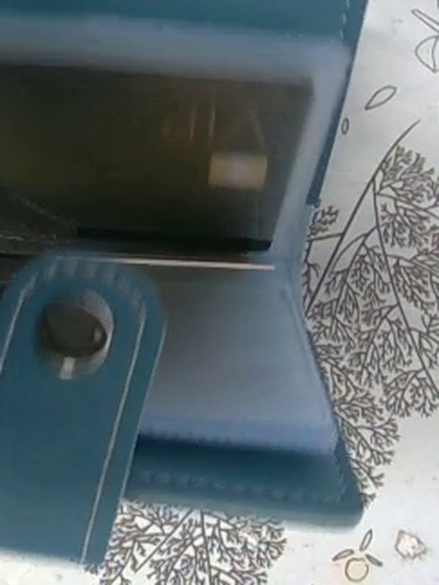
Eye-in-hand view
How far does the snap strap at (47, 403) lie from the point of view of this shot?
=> 9.8 cm
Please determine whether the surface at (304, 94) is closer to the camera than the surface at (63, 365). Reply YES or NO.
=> NO
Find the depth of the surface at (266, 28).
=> 13.1 cm
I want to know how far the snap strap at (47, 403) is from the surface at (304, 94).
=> 7.0 cm
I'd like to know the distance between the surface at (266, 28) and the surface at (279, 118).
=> 1.5 cm
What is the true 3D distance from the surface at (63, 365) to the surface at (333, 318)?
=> 10.4 cm
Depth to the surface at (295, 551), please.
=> 18.9 cm
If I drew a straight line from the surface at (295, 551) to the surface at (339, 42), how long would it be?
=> 11.8 cm
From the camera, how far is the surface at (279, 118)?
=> 13.6 cm
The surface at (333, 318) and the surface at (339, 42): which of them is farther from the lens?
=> the surface at (333, 318)
